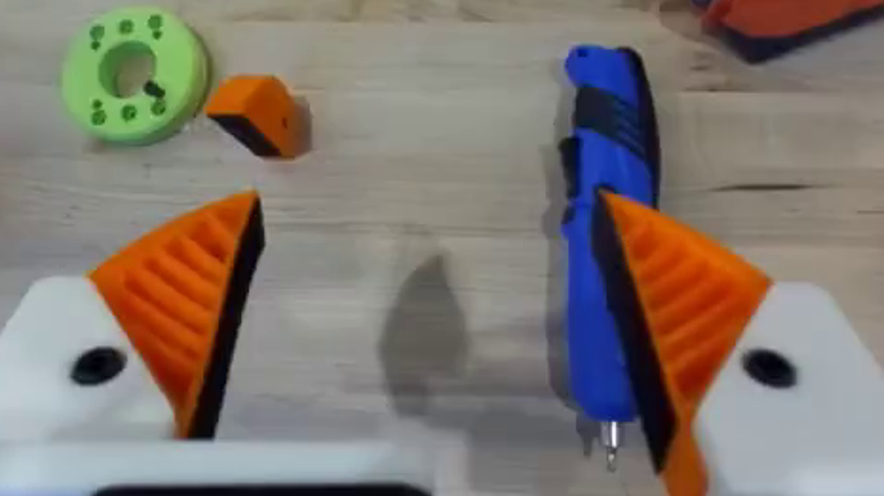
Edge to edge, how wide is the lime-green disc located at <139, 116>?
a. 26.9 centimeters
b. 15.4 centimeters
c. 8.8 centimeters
c
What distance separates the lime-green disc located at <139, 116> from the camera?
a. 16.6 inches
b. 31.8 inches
a
